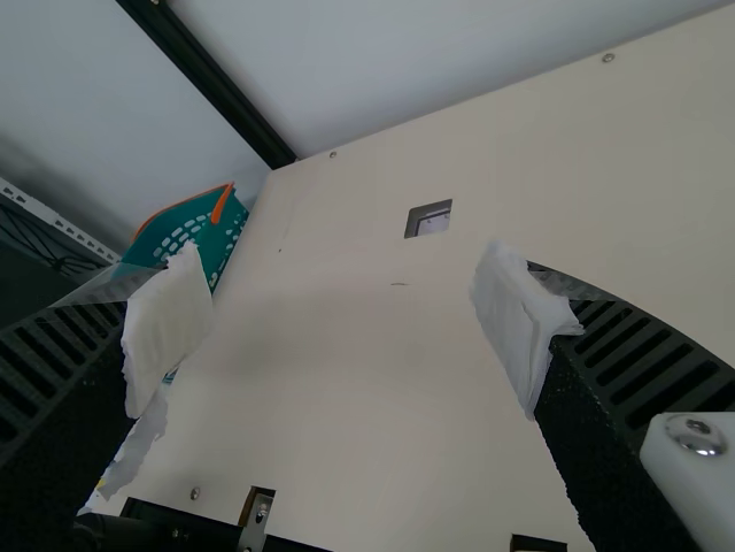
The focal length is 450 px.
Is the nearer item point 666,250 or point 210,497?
point 666,250

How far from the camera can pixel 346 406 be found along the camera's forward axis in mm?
485

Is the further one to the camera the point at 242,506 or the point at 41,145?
the point at 41,145

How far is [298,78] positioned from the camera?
757 millimetres

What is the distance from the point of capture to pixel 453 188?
0.58 metres

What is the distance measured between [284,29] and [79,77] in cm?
46.4

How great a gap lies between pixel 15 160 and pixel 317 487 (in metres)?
1.23

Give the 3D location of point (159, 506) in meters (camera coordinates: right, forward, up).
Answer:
(-0.260, 0.554, -0.286)

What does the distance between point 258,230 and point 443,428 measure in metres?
0.51

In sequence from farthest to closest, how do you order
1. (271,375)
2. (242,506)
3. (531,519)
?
(271,375) > (242,506) > (531,519)

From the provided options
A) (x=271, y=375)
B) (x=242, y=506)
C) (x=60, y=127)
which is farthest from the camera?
(x=60, y=127)

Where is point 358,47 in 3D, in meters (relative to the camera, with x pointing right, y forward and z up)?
(-0.015, 0.685, 0.348)

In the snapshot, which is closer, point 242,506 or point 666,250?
point 666,250

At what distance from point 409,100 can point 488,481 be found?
0.59m

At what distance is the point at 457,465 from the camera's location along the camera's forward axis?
1.276 feet

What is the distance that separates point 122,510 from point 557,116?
29.55 inches

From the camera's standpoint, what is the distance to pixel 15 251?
1.13 meters

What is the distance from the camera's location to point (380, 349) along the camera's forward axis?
1.651ft

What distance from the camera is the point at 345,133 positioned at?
0.83m

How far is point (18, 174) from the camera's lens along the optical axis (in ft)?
3.97

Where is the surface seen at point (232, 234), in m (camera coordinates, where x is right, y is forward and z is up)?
(-0.249, 0.825, 0.076)

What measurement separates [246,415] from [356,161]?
42.4 centimetres

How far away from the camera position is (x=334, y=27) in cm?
66.7
